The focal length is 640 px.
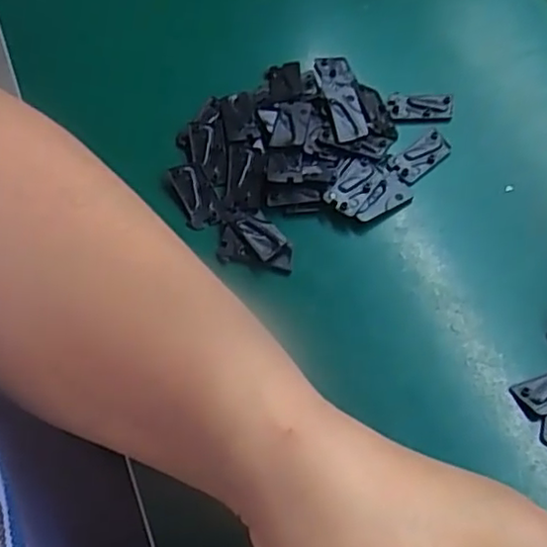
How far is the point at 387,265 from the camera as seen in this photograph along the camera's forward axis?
0.959 feet

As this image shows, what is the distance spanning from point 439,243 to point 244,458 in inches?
6.19

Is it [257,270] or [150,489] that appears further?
[257,270]

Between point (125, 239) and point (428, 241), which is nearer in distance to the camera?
point (125, 239)

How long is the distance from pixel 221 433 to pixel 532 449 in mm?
138

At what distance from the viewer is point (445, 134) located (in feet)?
1.079

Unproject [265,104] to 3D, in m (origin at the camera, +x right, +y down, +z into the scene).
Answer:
(-0.004, -0.085, 0.328)

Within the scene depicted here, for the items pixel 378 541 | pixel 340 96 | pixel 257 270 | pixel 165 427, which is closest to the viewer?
pixel 378 541

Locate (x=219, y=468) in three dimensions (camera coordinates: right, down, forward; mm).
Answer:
(-16, 59, 194)

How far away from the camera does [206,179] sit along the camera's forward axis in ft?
1.024

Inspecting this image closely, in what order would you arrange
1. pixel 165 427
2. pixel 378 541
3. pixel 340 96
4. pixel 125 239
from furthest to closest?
pixel 340 96 → pixel 125 239 → pixel 165 427 → pixel 378 541

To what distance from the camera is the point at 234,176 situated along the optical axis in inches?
12.34

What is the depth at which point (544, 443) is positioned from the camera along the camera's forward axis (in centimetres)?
25.3

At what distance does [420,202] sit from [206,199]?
10.3cm

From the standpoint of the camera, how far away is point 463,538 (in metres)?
0.167

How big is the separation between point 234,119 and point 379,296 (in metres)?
0.116

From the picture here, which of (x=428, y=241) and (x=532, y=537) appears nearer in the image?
(x=532, y=537)

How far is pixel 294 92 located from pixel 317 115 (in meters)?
0.018

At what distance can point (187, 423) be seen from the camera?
0.194 metres

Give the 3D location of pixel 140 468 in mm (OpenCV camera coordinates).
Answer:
(-48, 71, 233)

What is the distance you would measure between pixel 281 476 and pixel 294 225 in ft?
0.493

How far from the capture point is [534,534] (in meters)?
0.174

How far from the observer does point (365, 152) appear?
0.312 m
